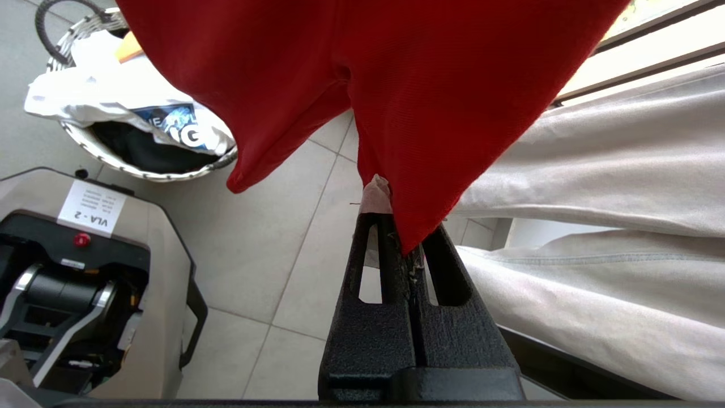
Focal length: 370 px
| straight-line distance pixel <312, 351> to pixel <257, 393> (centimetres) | 21.1 |
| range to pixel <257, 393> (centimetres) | 116.3 |
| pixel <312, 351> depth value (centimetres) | 124.6 |
